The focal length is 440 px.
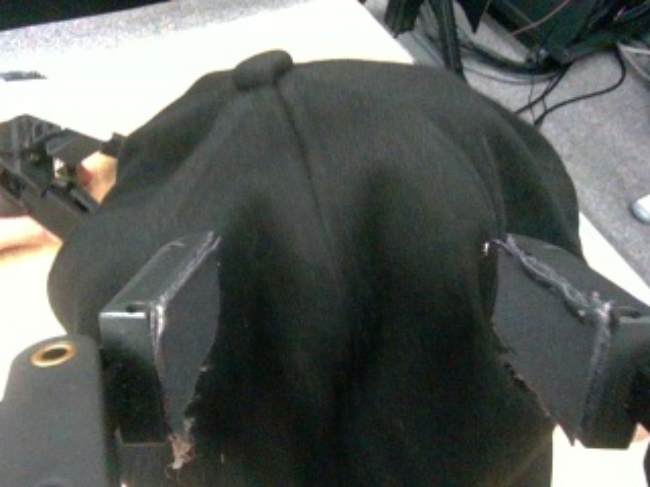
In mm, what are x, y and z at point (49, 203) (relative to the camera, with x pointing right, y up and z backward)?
(-189, 27, -296)

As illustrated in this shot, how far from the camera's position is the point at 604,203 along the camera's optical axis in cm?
132.8

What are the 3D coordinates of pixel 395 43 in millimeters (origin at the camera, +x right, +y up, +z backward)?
(83, 239, -527)

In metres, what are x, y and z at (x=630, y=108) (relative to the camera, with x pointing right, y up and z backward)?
(1.057, 0.468, -1.548)

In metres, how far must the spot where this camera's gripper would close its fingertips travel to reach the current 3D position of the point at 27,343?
0.31

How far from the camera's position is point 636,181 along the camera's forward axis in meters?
1.39

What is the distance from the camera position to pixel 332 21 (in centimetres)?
53.8

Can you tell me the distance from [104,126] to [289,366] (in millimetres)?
401

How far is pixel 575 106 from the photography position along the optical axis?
5.011ft

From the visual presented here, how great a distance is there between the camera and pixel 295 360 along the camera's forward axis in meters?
0.11

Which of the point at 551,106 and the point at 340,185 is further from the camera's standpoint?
the point at 551,106

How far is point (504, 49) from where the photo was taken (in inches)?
63.14

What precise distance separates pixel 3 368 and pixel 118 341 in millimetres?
320

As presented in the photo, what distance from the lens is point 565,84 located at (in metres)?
1.58

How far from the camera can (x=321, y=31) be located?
0.53 metres

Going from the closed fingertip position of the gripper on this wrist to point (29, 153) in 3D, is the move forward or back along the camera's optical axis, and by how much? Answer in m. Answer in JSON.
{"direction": "forward", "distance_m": 0.171}

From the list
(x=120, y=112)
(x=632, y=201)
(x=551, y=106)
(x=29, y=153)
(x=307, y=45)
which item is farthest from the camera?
(x=551, y=106)

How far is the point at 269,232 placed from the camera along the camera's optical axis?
4.35 inches

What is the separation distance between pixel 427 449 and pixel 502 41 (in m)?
1.82

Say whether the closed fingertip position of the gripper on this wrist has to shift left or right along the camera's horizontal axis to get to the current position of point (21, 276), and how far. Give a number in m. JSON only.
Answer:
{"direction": "left", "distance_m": 0.245}

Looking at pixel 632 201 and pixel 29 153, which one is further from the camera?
pixel 632 201

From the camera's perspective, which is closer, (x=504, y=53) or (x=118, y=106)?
(x=118, y=106)

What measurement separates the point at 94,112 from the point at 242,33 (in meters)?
0.19

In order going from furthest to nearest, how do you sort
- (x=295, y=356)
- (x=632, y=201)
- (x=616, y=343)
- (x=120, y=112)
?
(x=632, y=201)
(x=120, y=112)
(x=295, y=356)
(x=616, y=343)

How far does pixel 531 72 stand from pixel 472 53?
21.5cm

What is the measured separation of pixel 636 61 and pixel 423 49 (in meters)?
0.81

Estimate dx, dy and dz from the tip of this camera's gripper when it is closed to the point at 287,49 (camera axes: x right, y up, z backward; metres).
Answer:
(-0.049, 0.229, -0.391)
